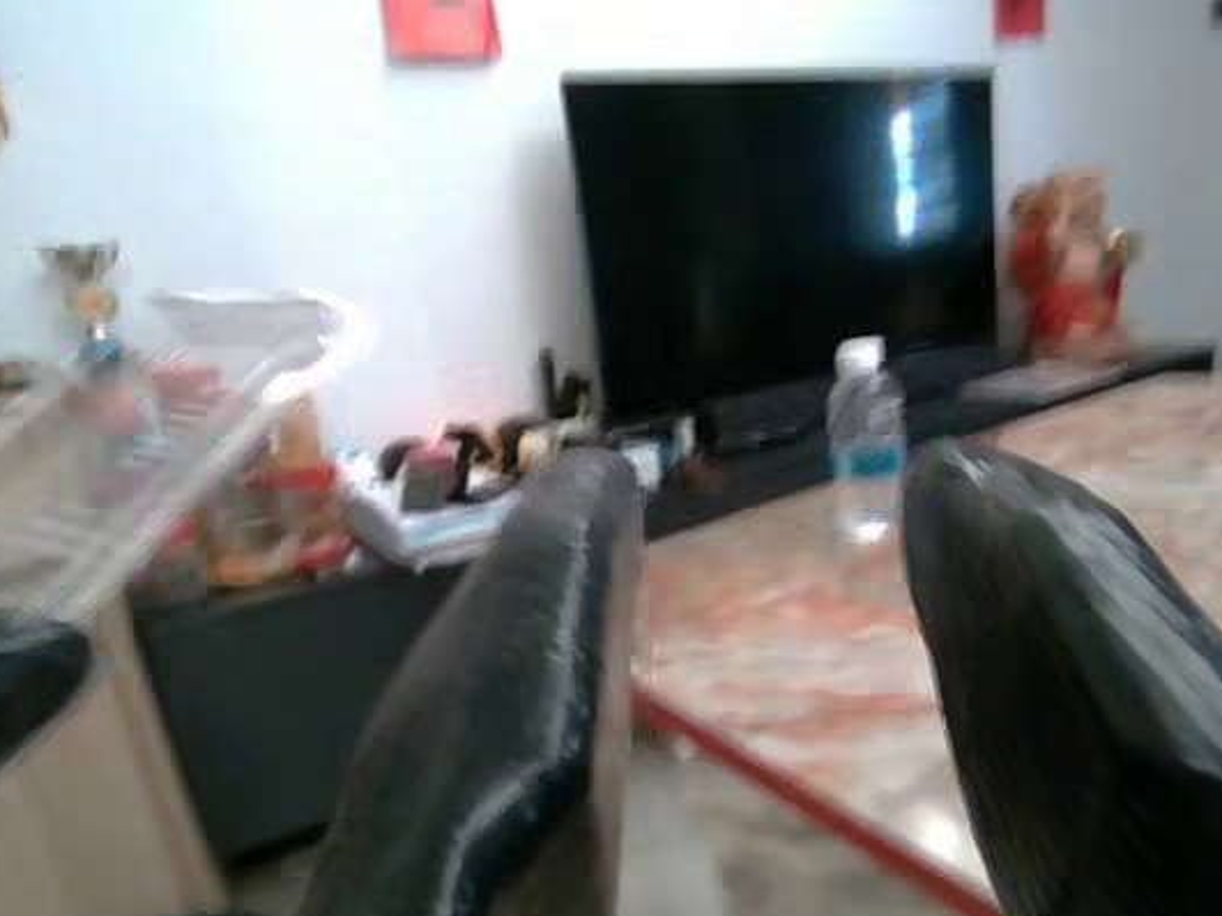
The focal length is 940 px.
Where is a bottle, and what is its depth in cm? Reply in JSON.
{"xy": [866, 406], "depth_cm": 76.5}
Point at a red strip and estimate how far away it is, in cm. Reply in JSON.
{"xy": [896, 857], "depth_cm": 38.6}
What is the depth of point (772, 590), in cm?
62.9
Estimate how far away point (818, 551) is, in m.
0.678
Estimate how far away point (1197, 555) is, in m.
0.585
